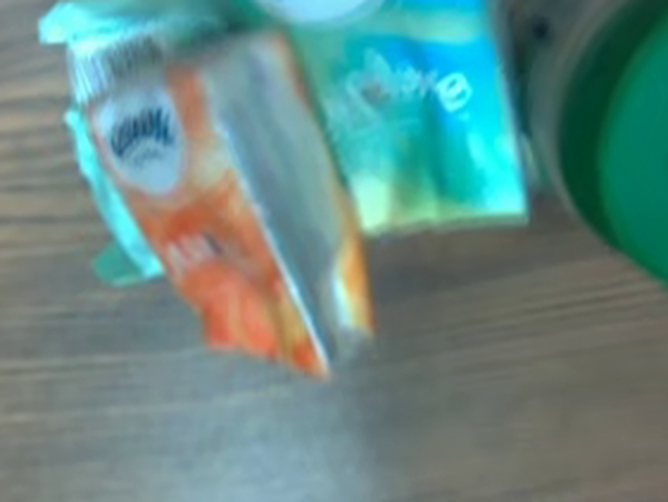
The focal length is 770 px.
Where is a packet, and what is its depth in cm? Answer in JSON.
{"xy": [205, 127], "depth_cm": 15.1}
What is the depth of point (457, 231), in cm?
23.2
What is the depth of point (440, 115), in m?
0.153
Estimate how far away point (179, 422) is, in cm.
26.5
